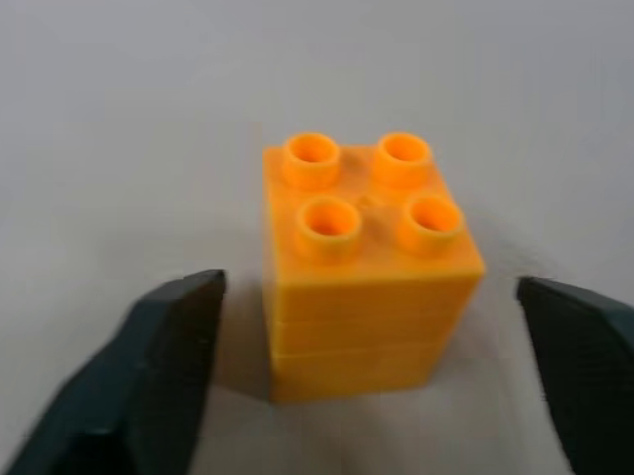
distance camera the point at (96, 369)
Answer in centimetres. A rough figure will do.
7 cm
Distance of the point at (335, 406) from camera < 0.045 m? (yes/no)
no
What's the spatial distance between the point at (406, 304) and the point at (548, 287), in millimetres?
31 mm
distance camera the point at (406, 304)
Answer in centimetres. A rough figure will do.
8 cm
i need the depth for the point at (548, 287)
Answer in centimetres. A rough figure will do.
9 cm
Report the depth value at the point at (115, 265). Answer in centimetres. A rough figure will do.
11 cm
